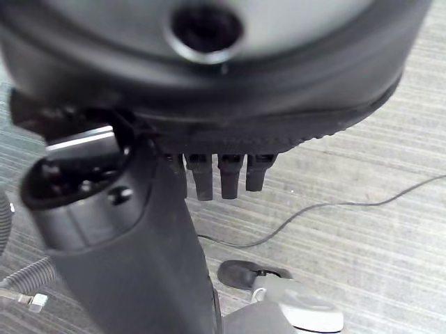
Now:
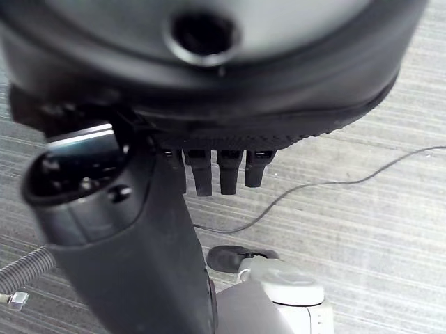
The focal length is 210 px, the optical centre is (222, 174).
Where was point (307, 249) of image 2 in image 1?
[322, 271]
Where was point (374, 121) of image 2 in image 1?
[396, 143]
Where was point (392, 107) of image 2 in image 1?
[415, 130]
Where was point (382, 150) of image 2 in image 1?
[404, 173]
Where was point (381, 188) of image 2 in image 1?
[402, 213]
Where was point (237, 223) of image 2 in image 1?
[250, 238]
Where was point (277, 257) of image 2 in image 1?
[291, 276]
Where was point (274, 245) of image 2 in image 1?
[287, 263]
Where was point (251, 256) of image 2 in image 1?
[263, 273]
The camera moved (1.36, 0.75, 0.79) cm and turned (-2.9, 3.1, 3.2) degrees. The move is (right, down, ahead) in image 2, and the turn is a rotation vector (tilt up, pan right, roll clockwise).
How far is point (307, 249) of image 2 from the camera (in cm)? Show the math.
Match in image 1: (322, 271)
Lens distortion: small
Corrected for the turn = (322, 271) rotated by (2.9, -3.1, -3.2) degrees = (311, 251)
Shift in x = 311 - 307 = 4 px, too small to triangulate
Depth ≈ 55.7 cm
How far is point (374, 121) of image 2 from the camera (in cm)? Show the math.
Match in image 1: (396, 143)
Lens distortion: small
Corrected for the turn = (396, 143) rotated by (2.9, -3.1, -3.2) degrees = (377, 124)
Shift in x = 377 - 374 = 3 px, too small to triangulate
Depth ≈ 58.3 cm
